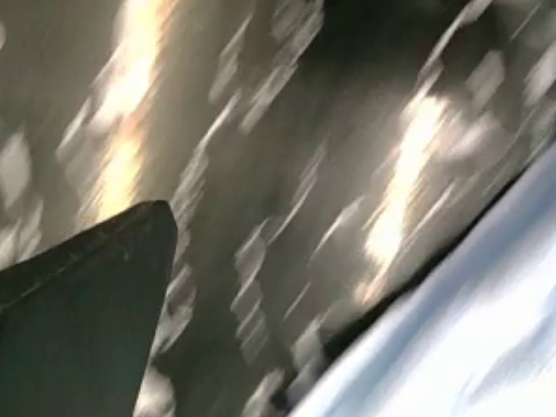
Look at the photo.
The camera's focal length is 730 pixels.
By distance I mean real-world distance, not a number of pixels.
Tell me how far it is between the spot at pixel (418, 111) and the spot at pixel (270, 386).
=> 0.116 metres
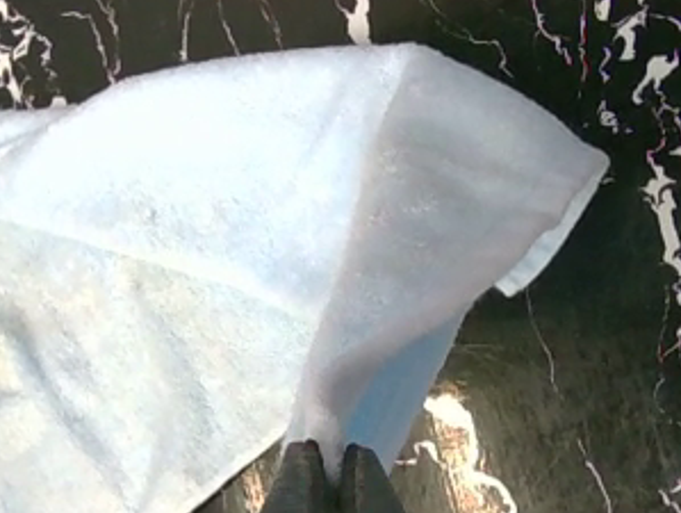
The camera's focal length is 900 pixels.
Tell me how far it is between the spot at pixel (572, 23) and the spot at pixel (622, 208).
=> 0.079 metres
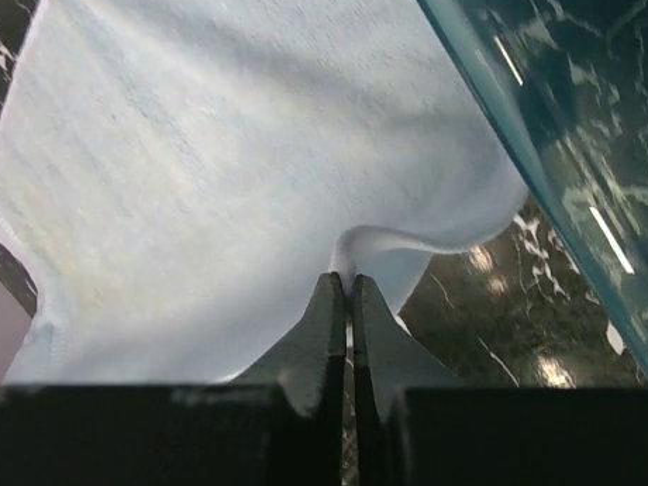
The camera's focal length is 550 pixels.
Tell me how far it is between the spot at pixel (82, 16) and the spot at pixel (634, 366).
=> 0.358 metres
